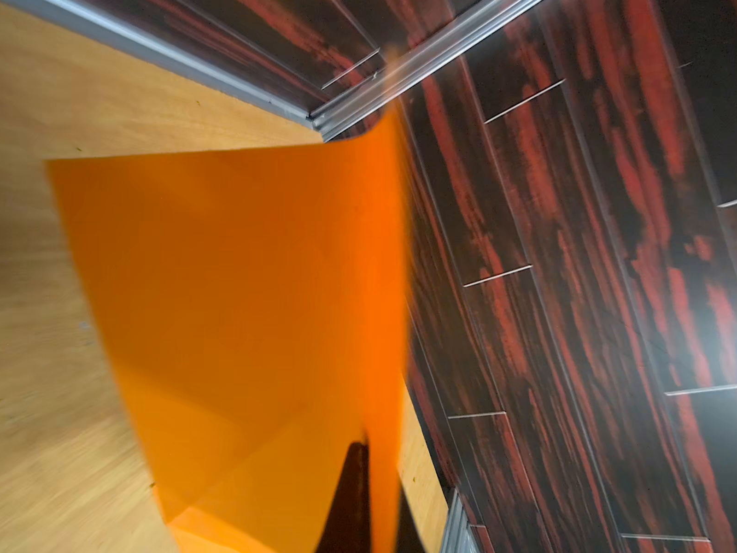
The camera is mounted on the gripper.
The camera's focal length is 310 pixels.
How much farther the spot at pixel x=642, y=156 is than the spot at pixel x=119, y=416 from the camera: 231mm.
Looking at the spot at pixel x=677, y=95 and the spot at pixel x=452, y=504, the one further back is the spot at pixel x=452, y=504.
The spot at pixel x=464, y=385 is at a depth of 587mm.
